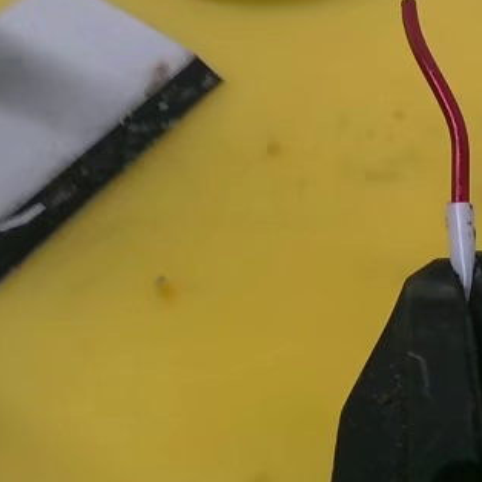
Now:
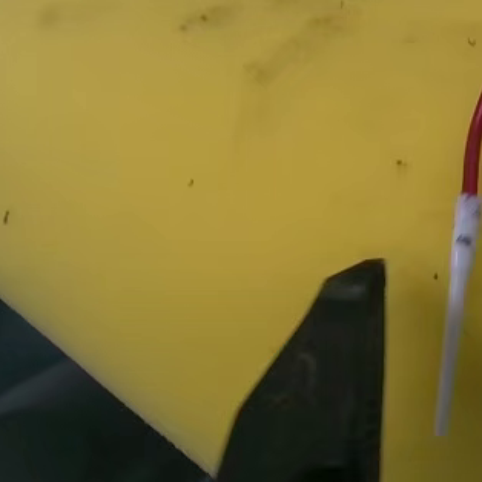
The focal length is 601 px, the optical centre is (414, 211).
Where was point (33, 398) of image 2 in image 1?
out of view
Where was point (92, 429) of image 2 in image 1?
out of view
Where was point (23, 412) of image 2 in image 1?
out of view
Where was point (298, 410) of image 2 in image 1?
on the gripper
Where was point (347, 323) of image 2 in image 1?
on the gripper
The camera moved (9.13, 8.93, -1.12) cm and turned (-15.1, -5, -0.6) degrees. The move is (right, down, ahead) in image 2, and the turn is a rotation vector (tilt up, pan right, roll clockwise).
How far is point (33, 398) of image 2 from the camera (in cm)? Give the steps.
Match in image 1: out of view, so can't triangulate
Depth by eye ≈ 27.7 cm
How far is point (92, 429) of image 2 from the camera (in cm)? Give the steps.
Match in image 1: out of view, so can't triangulate
Depth by eye ≈ 27.2 cm
